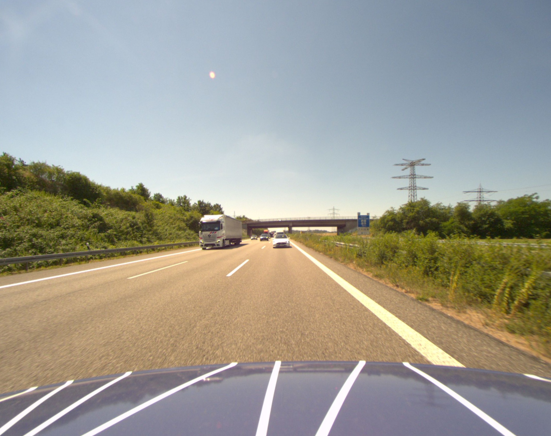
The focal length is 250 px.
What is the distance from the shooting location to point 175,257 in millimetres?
19117

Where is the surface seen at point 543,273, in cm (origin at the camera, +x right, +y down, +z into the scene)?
(397, 82, 358)

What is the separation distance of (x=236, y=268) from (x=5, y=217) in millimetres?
17815

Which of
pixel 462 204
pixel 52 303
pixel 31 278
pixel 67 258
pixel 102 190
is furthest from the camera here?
pixel 462 204

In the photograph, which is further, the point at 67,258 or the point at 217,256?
the point at 217,256

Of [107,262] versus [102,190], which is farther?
[102,190]

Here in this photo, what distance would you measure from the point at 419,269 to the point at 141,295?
8.22 meters

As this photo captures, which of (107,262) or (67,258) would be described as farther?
(107,262)

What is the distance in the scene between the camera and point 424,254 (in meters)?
7.19

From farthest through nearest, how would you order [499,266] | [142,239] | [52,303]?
1. [142,239]
2. [52,303]
3. [499,266]

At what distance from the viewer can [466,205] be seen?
75.8 m

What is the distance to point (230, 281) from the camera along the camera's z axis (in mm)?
8761

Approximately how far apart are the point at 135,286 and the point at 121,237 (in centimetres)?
2090

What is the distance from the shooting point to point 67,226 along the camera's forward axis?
2039cm

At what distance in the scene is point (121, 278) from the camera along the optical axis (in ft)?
33.2

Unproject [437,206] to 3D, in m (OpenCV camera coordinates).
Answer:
(49.24, -3.35, 75.39)

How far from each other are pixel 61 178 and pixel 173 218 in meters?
20.8

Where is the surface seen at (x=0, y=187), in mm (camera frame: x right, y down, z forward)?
(-23125, -2467, 21473)

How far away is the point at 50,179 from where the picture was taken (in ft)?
91.9

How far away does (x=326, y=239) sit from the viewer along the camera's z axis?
24.0 metres

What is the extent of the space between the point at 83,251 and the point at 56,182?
14.4 meters

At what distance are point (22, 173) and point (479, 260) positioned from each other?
33279 millimetres

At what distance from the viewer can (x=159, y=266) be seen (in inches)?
540
